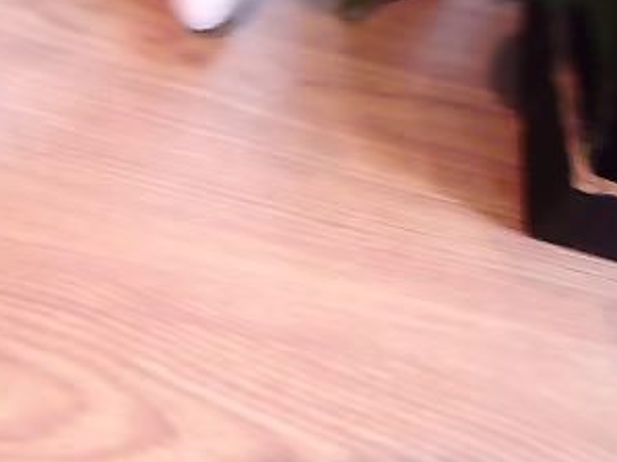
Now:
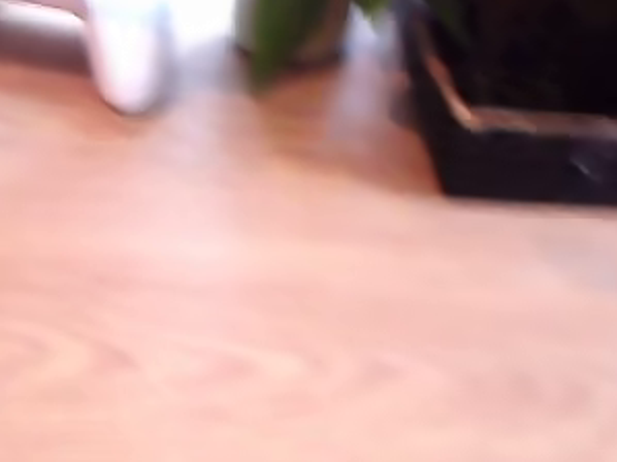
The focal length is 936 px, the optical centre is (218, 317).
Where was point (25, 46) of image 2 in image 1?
out of view
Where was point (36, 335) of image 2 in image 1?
[71, 377]
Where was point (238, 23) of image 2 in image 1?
out of view
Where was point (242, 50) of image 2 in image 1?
out of view
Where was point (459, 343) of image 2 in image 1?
[504, 447]
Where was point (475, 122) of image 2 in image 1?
[594, 188]
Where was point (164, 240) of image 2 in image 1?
[219, 250]
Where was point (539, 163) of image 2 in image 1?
out of view
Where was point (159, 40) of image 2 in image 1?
out of view
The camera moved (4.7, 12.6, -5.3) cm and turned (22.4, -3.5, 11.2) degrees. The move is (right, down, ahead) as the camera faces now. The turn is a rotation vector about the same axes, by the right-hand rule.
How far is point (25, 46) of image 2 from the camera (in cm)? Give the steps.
In image 1: out of view, so can't triangulate
Depth ~ 46.3 cm
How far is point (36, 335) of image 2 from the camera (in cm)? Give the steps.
In image 1: (71, 377)
Lens distortion: small
Without the rotation = (71, 377) rotated by (-22.4, 3.5, -11.2) degrees = (171, 797)
Shift in y = 797 - 335 = 462 px
Pixels from centre = 797 - 317 = 480 px
Depth = (focal length * move down - pixels from centre * move ahead) / shift = (936 * 12.6 - 480 * (-5.3)) / 462 = (11793.6 - (-2544)) / 462 = 14337.6 / 462 = 31.0 cm
